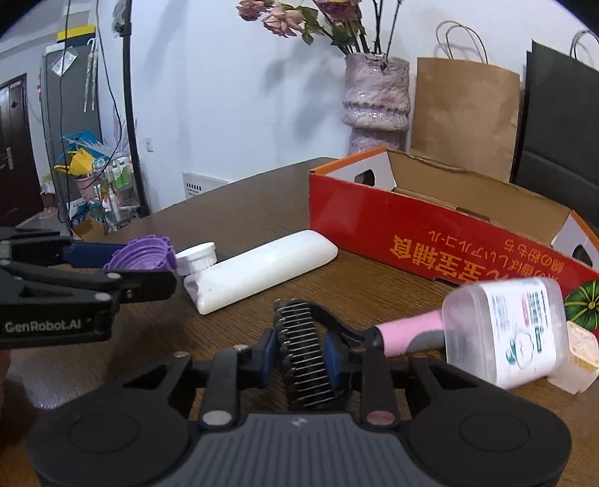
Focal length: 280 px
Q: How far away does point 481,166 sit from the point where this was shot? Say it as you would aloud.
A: fifteen inches
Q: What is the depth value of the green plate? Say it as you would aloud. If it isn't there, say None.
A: None
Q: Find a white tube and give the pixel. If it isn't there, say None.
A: 258,273
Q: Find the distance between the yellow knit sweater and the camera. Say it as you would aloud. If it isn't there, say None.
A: None
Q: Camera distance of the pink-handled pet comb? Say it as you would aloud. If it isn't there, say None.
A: five inches
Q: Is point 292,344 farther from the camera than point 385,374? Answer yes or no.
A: yes
